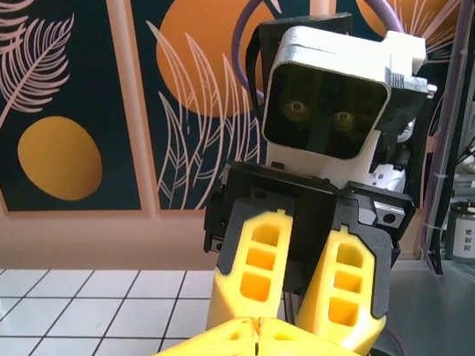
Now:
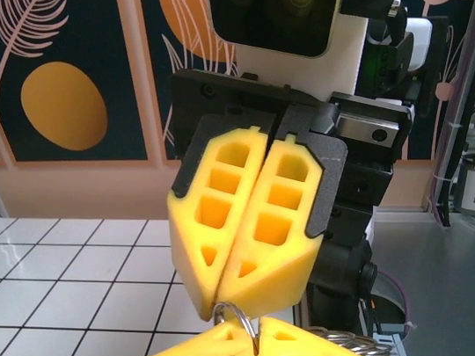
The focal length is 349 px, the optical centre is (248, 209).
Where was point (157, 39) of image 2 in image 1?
[153, 96]
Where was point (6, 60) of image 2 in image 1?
[6, 114]
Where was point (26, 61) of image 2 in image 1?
[26, 115]
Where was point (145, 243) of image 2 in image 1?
[137, 294]
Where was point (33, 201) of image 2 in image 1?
[23, 251]
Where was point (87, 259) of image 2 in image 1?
[76, 313]
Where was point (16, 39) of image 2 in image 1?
[17, 95]
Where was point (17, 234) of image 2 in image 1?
[3, 286]
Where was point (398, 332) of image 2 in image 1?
out of view
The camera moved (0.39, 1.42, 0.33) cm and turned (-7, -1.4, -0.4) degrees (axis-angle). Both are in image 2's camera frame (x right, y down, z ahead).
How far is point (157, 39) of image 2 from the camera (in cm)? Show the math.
Same point in image 1: (153, 96)
Lens distortion: small
Without the rotation = (153, 96) rotated by (7, 1.4, 0.4) degrees = (159, 47)
Disparity in y = 47 - 39 = 8 px, too small to triangulate
Depth by eye ~ 62.6 cm
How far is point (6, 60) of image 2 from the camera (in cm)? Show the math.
Same point in image 1: (6, 114)
Lens distortion: small
Without the rotation = (6, 114) rotated by (7, 1.4, 0.4) degrees = (9, 67)
Disparity in y = 67 - 60 = 7 px, too small to triangulate
Depth by eye ~ 66.6 cm
